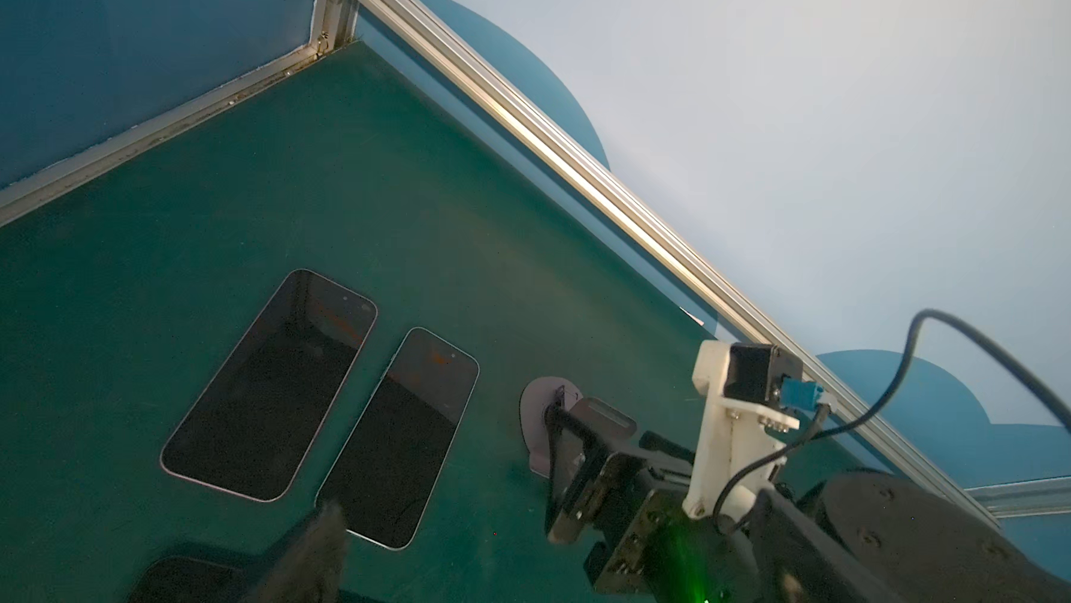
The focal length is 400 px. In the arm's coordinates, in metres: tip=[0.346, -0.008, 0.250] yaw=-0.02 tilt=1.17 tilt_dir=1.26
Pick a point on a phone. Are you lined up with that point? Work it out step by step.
Phone: pixel (240, 442)
Going straight down, the gripper lands at: (333, 561)
Error right in the picture ≈ -0.071 m
Error up in the picture ≈ 0.059 m
Picture right, in the arm's axes = (cos(yaw), sin(yaw)) = (cos(-0.02), sin(-0.02)) = (1.000, -0.020)
Picture up, in the arm's axes = (-sin(yaw), cos(yaw)) = (0.020, 1.000)
Move = error right × picture right + error up × picture up = -0.071 × (1.000, -0.020) + 0.059 × (0.020, 1.000) = (-0.070, 0.060) m
Target = tip + move = (0.346, -0.008) + (-0.070, 0.060) = (0.276, 0.052) m
Distance to move = √((-0.070)² + 0.060²) = 0.092 m
Lined up (within 0.02 m)? 0.092 ≥ 0.02, so no
